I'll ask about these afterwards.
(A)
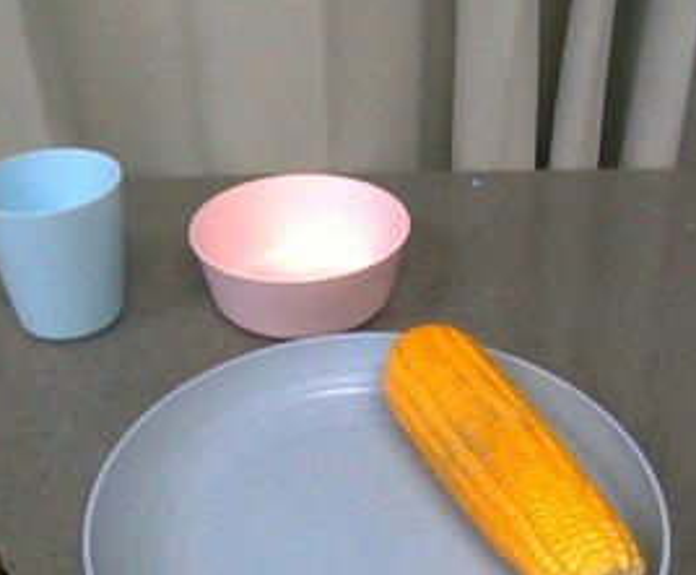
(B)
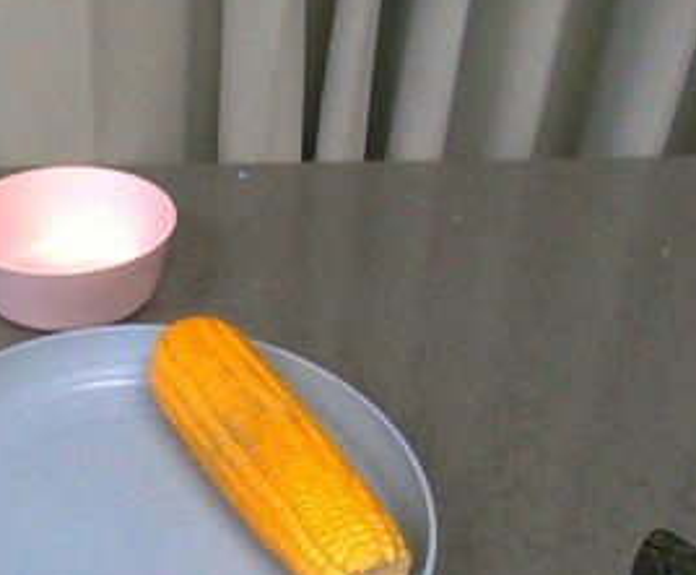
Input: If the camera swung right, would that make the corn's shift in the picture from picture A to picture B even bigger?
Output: Yes.
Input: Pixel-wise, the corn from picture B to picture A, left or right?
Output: Right.
